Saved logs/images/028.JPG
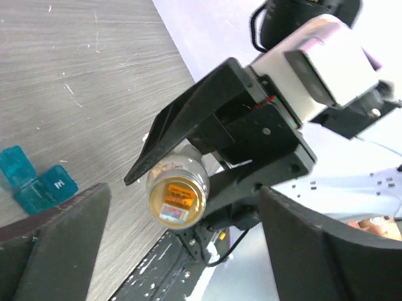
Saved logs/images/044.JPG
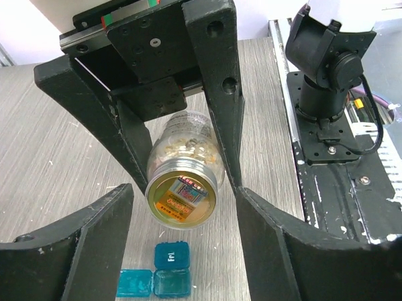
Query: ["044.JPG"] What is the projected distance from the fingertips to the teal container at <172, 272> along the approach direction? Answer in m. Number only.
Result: 0.005
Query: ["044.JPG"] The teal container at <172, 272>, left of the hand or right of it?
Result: left
